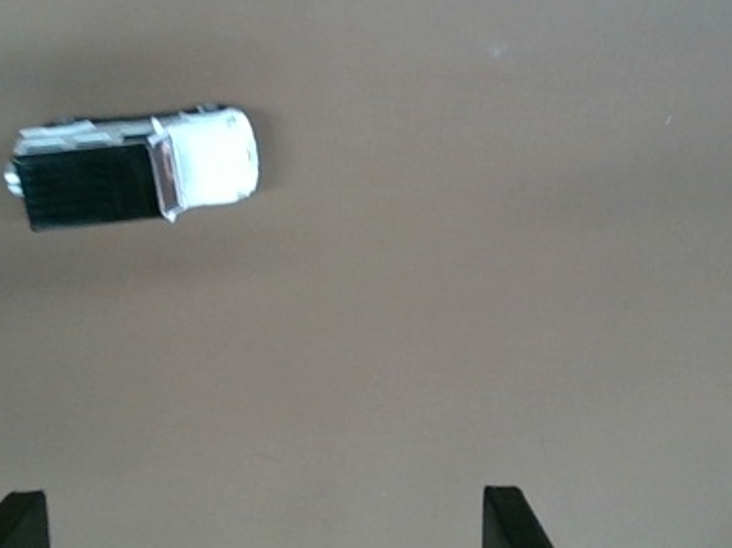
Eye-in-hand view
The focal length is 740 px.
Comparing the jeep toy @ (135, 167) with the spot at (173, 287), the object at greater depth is the spot at (173, 287).
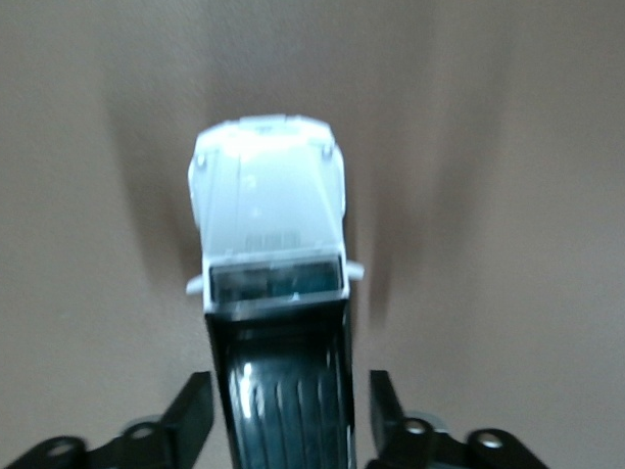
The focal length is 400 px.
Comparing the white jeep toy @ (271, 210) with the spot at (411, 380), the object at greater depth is the spot at (411, 380).
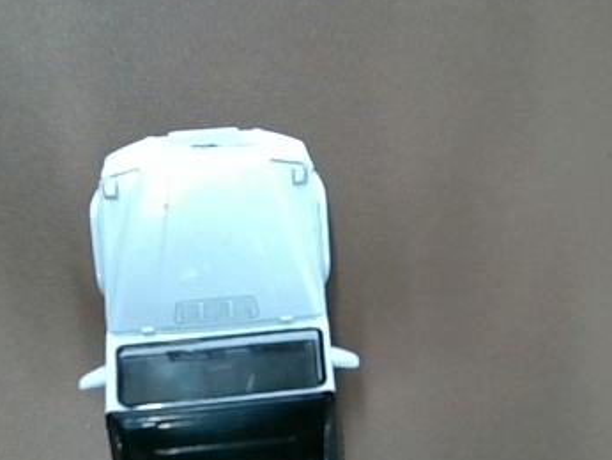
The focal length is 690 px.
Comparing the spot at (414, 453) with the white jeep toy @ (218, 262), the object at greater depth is the spot at (414, 453).
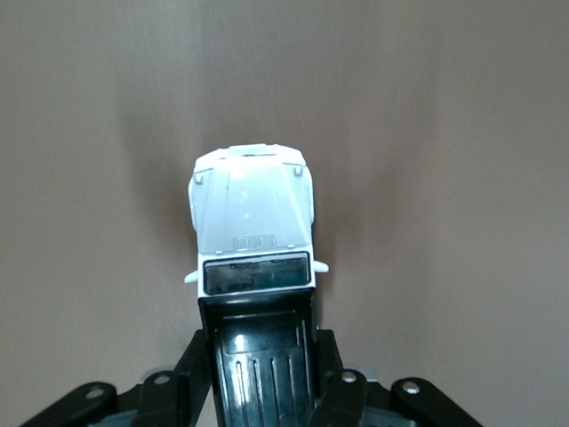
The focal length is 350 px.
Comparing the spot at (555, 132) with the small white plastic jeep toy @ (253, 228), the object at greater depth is the spot at (555, 132).
